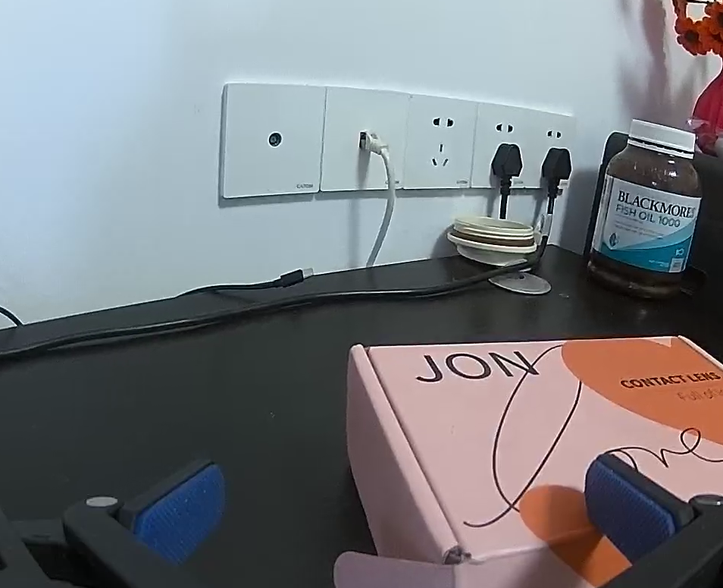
Depth check: which is nearer the camera, the black desk seen at (176, 385) or point (296, 143)? Answer in a sentence. Write N/A for anything that's not in the picture.
The black desk seen at (176, 385) is nearer the lens.
Find the brown fish oil bottle and give the pixel. Write N/A for anything that's not in the picture.
(646, 210)
